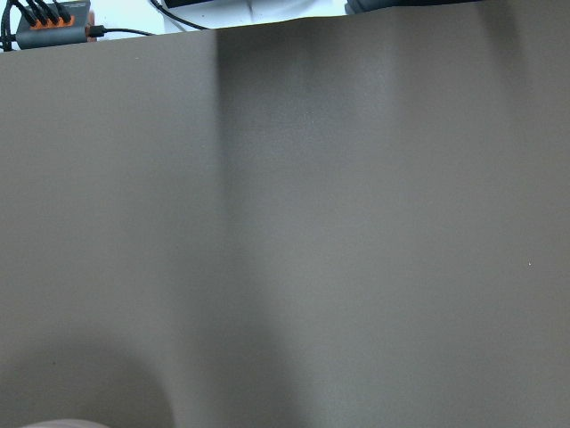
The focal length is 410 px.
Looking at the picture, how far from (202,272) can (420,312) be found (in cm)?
22.7

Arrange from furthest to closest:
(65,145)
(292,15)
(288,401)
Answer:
(292,15), (65,145), (288,401)

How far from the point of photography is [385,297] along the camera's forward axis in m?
0.420

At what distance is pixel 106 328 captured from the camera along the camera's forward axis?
42.6 centimetres

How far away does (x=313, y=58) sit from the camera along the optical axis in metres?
0.448

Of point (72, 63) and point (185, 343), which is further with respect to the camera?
point (72, 63)

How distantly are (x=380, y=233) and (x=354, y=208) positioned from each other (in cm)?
3.7

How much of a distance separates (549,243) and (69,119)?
52.3 centimetres

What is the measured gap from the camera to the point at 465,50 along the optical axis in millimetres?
443

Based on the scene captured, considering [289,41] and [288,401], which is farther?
[289,41]

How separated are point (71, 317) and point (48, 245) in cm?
8.0

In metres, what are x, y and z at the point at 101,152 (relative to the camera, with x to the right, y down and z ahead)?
(-0.200, -0.065, 0.446)

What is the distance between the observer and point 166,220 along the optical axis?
0.436 metres

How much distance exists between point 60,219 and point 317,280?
0.281 meters

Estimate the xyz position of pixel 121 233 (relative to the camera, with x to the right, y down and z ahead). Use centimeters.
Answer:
(-17.4, 2.2, 43.6)

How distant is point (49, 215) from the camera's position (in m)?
0.441

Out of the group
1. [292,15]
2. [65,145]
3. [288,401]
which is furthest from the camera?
[292,15]

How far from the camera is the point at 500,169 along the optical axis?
42.9 cm

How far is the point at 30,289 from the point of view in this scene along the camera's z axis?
0.433m

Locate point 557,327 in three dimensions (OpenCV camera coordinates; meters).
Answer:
(0.272, 0.115, 0.410)

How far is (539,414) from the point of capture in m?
0.402

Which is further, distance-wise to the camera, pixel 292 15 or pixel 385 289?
pixel 292 15

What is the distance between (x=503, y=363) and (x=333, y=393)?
172 mm
